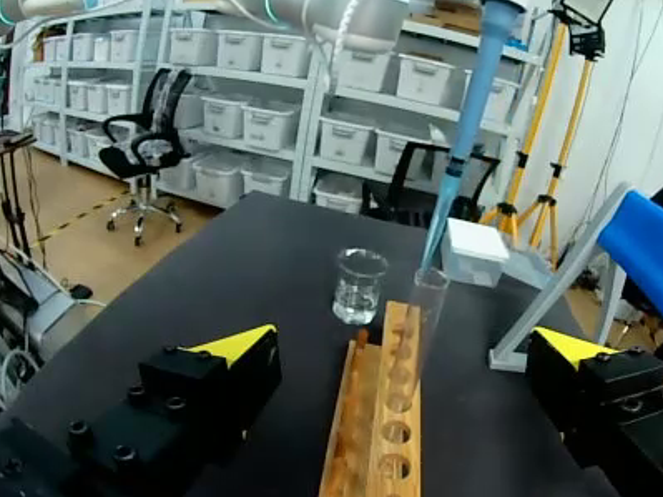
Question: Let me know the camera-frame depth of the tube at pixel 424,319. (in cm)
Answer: Its depth is about 20 centimeters.

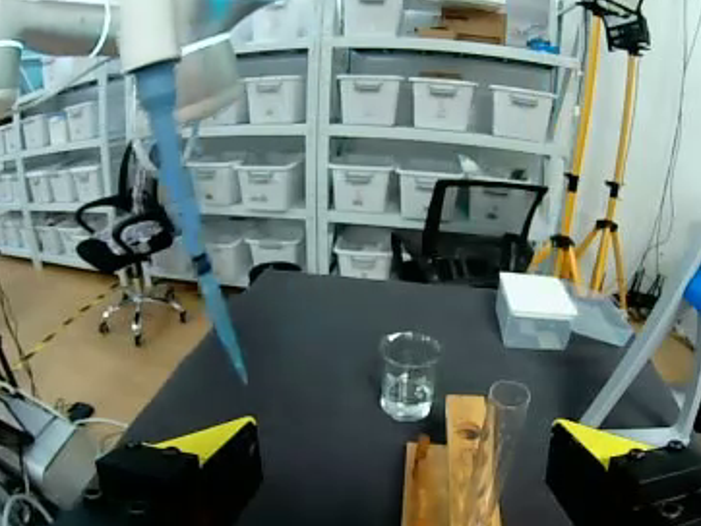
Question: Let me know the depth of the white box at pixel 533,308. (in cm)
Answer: Its depth is about 54 centimeters.

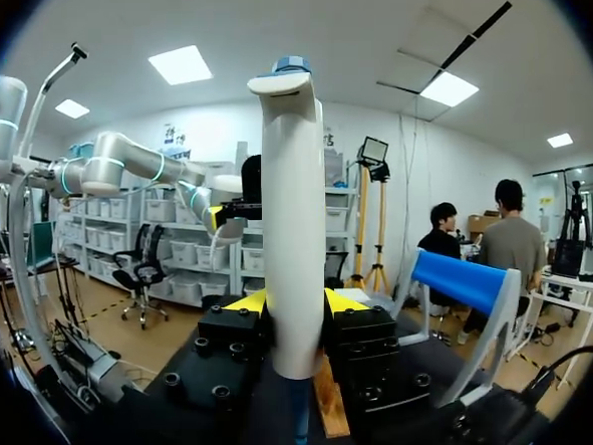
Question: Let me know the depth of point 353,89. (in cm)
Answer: Its depth is about 212 centimeters.

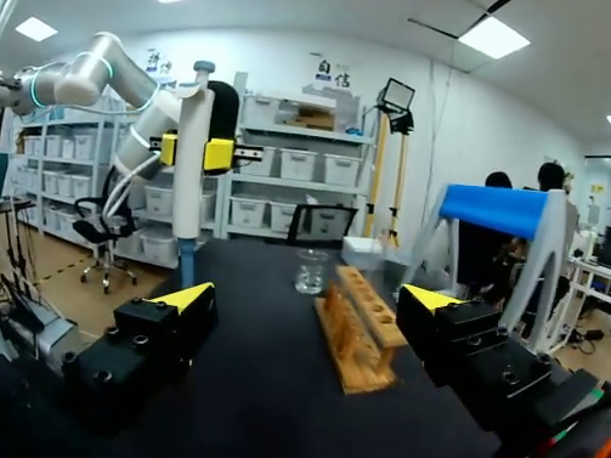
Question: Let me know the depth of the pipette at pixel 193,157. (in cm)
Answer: Its depth is about 18 centimeters.

